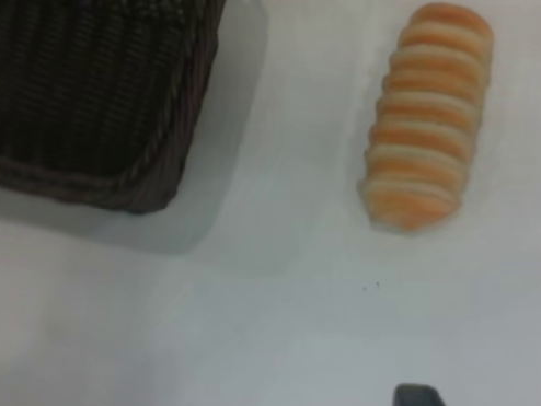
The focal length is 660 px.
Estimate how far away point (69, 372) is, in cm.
42.7
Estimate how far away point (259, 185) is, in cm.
44.5
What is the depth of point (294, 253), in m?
0.43
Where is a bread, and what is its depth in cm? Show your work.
Location: (419, 152)
Edges: (376, 106), (477, 127)
Size in the image = √((477 - 376)² + (127 - 106)²) = 103 px
Real size ≈ 6.2 cm
Depth = focal length × real size / size in the image = 660 × 6.2 / 103 = 39.7 cm
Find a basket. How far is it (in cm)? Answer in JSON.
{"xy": [72, 96], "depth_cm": 45.4}
